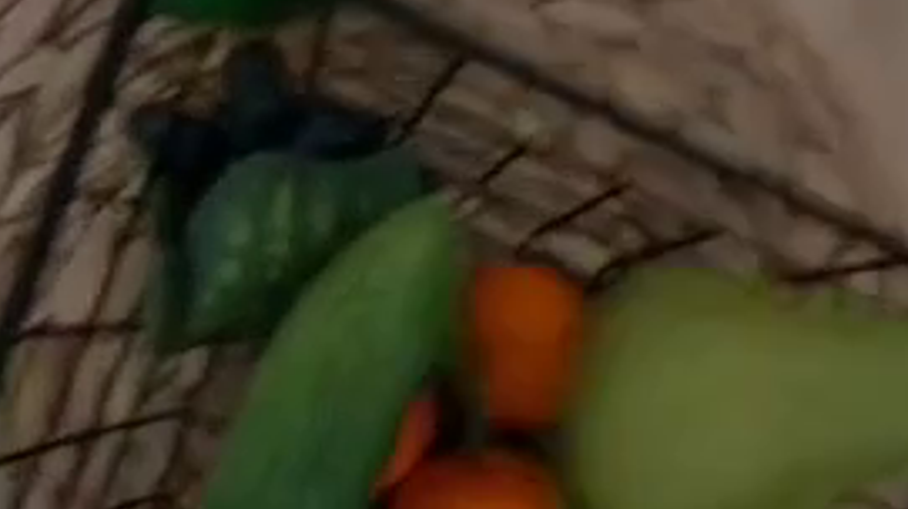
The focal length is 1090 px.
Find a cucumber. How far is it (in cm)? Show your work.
Pixel: (363, 336)
Edge pixels: (226, 442), (367, 505)
Span in pixels = sqrt((367 - 226)^2 + (505 - 442)^2) = 154 px
Real span ≈ 3.2 cm
Distance from the camera = focal length * real span / span in pixels = 1090 * 3.2 / 154 = 22.6 cm
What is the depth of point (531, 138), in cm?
33.9
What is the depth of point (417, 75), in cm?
33.0
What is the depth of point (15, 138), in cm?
31.1
